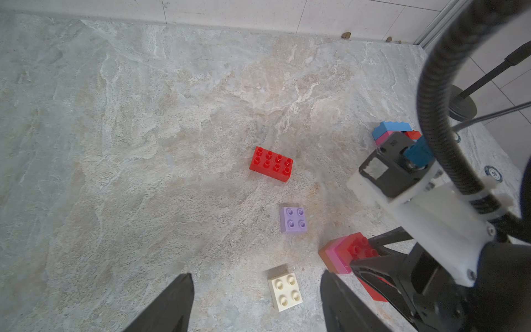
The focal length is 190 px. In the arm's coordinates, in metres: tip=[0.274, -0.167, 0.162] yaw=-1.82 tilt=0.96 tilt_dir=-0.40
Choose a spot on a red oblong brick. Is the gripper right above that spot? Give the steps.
Red oblong brick: pixel (271, 164)
Where the gripper would land: (231, 278)
Offset right in the image ≈ 0.048 m
Offset up in the image ≈ 0.140 m
Image right, in the arm's axes = (cos(yaw), sin(yaw)) = (cos(-1.82), sin(-1.82)) = (-0.247, -0.969)
Image up, in the arm's axes = (-sin(yaw), cos(yaw)) = (0.969, -0.247)
Move = offset right × image right + offset up × image up = 0.048 × (-0.247, -0.969) + 0.140 × (0.969, -0.247) = (0.124, -0.081) m
Target = tip + move = (0.274, -0.167) + (0.124, -0.081) = (0.398, -0.248) m
Length of the move = √(0.124² + (-0.081)²) = 0.148 m
Lined up (within 0.02 m)? 0.148 ≥ 0.02, so no
